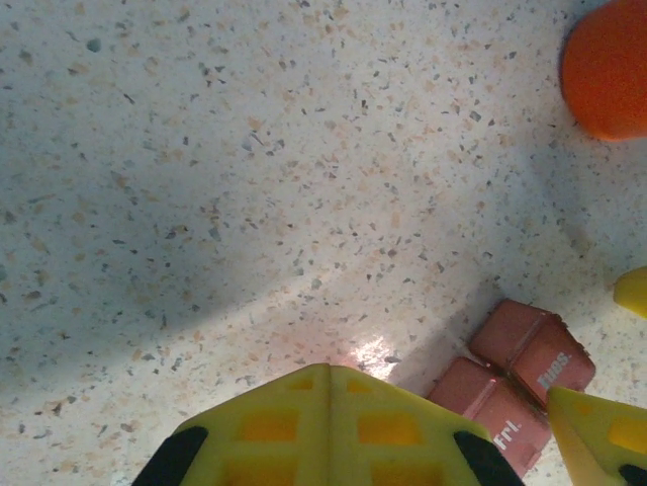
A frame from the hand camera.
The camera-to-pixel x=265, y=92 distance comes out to 116 mm.
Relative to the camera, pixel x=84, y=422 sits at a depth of 109 mm.
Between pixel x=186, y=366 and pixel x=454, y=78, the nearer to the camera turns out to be pixel x=186, y=366.
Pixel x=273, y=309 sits 124 mm from the camera.
